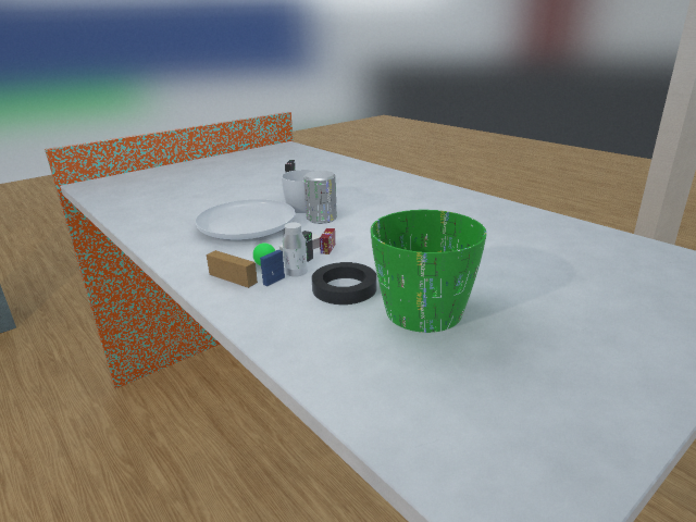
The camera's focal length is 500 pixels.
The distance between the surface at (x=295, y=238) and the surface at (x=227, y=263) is 131 millimeters.
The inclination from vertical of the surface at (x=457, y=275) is 9 degrees.
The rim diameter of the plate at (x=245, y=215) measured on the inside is 226 millimeters.
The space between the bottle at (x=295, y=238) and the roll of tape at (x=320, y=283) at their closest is 37 millimeters.
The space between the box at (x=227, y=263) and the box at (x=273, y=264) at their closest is 14 millimeters.
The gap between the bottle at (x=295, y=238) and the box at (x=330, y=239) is 66 millimeters.
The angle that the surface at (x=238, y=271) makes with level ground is 89 degrees.
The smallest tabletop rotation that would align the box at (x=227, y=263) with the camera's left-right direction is 33 degrees.
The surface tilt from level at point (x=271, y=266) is 90 degrees.
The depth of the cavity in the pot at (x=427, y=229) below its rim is 141 millimeters.
